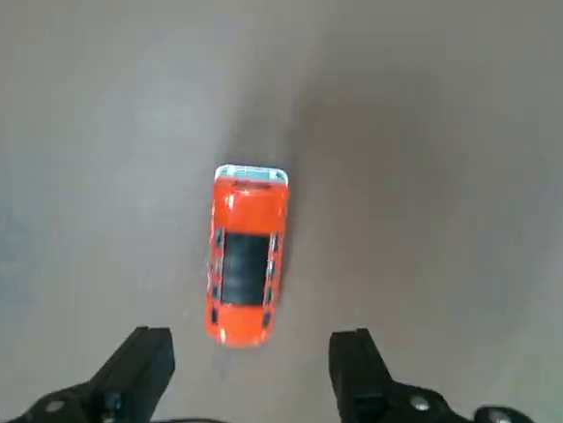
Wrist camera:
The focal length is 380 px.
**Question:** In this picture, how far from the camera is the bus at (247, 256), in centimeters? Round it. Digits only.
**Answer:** 24

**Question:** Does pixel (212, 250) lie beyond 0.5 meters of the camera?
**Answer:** nope

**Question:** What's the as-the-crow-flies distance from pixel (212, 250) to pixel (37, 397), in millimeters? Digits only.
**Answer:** 221

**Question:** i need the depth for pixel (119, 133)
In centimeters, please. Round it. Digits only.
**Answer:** 26

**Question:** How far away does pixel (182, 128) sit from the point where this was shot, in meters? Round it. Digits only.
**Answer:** 0.26

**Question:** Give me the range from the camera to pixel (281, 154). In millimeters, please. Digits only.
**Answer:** 271

